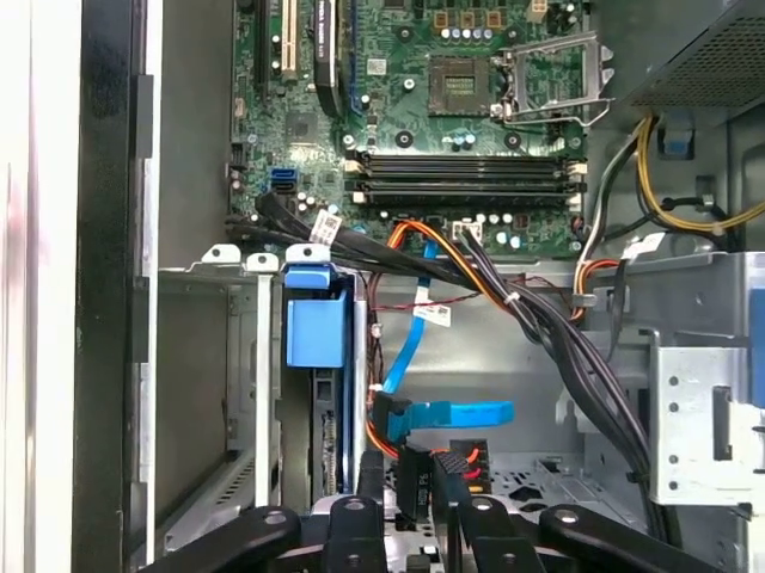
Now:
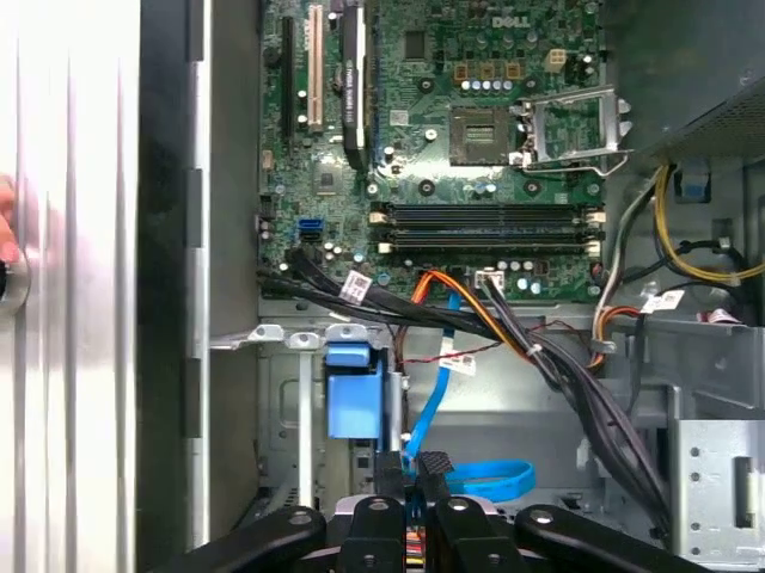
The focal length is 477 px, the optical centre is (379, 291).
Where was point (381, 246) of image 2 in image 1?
[356, 195]
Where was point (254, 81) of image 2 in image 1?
[227, 28]
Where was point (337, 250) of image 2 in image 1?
[310, 200]
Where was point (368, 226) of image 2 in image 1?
[344, 177]
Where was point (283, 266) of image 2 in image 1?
[255, 217]
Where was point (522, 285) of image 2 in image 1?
[502, 240]
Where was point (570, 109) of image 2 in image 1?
[552, 60]
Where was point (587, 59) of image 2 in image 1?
[570, 8]
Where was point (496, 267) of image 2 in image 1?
[474, 219]
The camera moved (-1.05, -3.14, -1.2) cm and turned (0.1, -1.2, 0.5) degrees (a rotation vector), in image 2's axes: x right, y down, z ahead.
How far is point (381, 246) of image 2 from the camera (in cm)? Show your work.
In image 1: (356, 195)
Lens distortion: small
Corrected for the turn = (356, 195) rotated by (-0.1, 1.2, -0.5) degrees = (365, 196)
Parallax in y = 196 - 246 = -50 px
Pixels from centre = 196 - 291 = -95 px
Depth = (focal length * move down - pixels from centre * move ahead) / parallax = (477 * (-3.14) - (-95) * (-1.2)) / (-50) = (-1497.78 - 114) / (-50) = -1611.78 / (-50) = 32.2 cm
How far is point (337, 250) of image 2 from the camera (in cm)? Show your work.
In image 1: (310, 200)
Lens distortion: small
Corrected for the turn = (310, 200) rotated by (-0.1, 1.2, -0.5) degrees = (319, 202)
Parallax in y = 202 - 250 = -48 px
Pixels from centre = 202 - 291 = -89 px
Depth = (focal length * move down - pixels from centre * move ahead) / parallax = (477 * (-3.14) - (-89) * (-1.2)) / (-48) = (-1497.78 - 106.8) / (-48) = -1604.58 / (-48) = 33.4 cm
